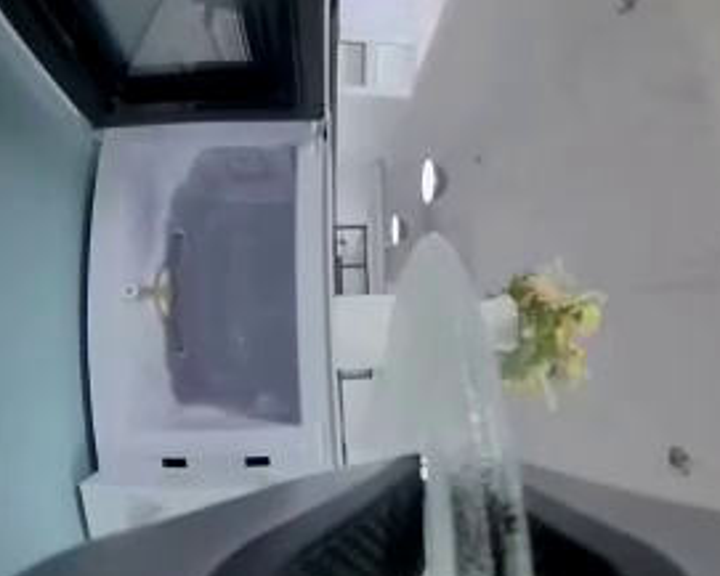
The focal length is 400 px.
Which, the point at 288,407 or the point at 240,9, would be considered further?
the point at 288,407

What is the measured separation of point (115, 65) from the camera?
29.2 centimetres

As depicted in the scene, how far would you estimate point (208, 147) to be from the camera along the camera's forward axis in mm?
380

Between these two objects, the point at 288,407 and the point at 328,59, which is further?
the point at 288,407

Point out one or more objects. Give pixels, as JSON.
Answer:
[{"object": "plate", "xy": [455, 394]}]

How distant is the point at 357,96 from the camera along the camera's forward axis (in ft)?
18.067

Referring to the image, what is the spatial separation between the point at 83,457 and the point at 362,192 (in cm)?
754.6

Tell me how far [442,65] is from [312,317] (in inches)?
191.28

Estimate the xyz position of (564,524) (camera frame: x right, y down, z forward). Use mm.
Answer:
(41, 50, 70)

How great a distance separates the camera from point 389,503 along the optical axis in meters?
0.095

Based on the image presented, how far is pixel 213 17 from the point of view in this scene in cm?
25.1

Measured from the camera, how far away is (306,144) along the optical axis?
384mm

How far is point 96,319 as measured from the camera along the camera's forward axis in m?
0.363

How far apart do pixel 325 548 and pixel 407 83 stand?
625.9 centimetres

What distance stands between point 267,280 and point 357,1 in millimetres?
5905

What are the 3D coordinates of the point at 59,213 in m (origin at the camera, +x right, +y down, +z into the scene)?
(-0.277, -0.064, 0.331)

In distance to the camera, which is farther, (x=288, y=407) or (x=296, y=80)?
(x=288, y=407)

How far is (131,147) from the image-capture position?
37.4 centimetres
